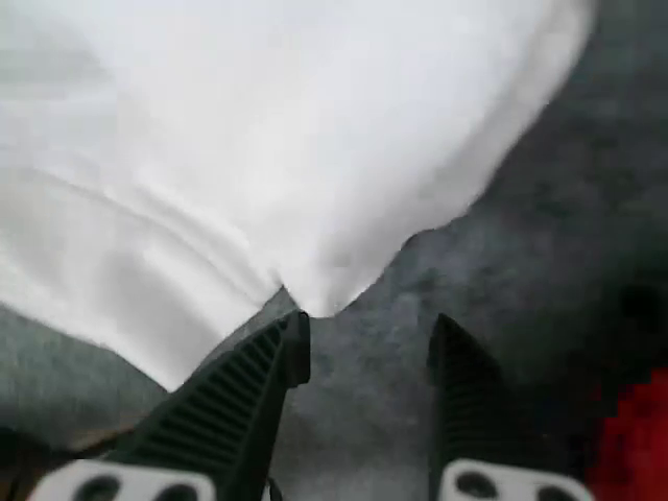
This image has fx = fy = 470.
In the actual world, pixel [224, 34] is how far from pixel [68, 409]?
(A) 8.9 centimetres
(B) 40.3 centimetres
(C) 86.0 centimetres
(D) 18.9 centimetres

(D) 18.9 centimetres

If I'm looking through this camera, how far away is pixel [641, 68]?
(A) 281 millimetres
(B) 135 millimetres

(B) 135 millimetres

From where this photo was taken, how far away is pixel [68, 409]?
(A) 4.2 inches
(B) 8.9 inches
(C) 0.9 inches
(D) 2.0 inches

(B) 8.9 inches

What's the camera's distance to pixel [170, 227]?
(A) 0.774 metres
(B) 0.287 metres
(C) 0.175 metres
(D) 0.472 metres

(C) 0.175 metres

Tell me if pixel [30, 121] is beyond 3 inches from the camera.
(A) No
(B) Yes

(B) Yes

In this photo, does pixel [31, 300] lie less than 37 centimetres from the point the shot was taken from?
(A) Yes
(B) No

(A) Yes

